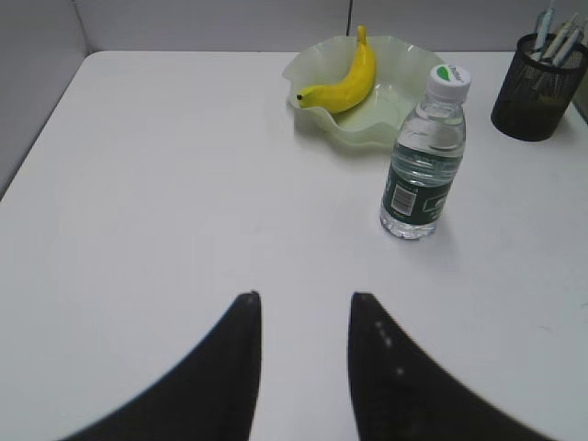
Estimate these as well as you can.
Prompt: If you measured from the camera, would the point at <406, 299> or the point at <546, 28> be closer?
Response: point at <406, 299>

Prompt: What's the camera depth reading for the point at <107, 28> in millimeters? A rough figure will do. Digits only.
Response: 678

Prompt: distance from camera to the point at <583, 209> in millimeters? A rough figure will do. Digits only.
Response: 483

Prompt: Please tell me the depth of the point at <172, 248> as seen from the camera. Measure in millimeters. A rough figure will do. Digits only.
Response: 442

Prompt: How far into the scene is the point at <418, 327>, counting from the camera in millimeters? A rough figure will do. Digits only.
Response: 387

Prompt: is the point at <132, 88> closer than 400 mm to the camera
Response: no

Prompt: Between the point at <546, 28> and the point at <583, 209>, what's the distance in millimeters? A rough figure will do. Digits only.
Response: 214

